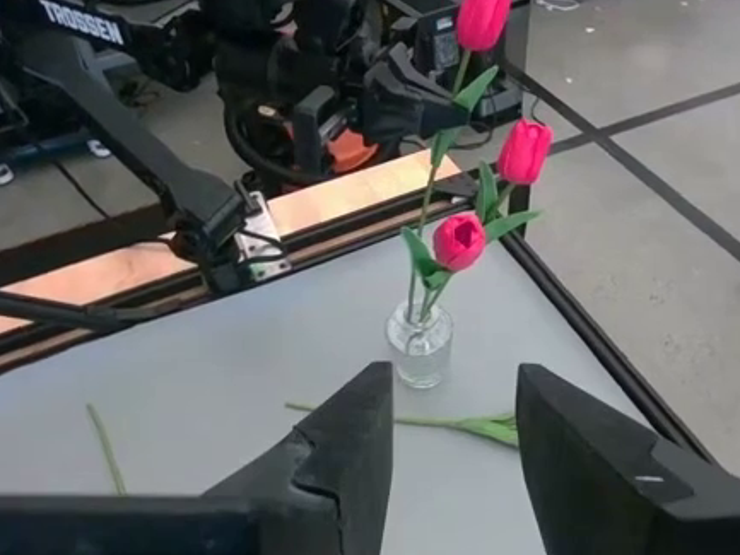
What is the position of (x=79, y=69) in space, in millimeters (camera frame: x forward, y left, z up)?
(597, 302, 217)

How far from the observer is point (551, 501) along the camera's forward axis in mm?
84

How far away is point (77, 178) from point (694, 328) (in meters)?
2.504

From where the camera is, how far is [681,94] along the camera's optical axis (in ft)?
8.044

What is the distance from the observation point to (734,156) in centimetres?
211.2

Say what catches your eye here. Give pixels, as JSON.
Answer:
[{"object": "clear vase", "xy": [421, 345]}]

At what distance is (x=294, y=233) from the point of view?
0.804m

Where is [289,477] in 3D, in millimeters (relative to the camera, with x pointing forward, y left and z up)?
(61, 9, -22)

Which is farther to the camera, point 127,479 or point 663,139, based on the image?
point 663,139

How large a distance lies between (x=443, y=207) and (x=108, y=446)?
518mm

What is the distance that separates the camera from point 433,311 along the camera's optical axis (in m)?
0.572

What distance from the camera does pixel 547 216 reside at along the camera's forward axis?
2.009 m

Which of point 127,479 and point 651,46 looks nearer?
point 127,479

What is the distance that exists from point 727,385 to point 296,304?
134.9 centimetres

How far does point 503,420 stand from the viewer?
22.23 inches

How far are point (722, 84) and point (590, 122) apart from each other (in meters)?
0.701

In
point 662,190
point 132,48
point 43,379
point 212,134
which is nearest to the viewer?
point 132,48

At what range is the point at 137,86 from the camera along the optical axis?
9.463 ft
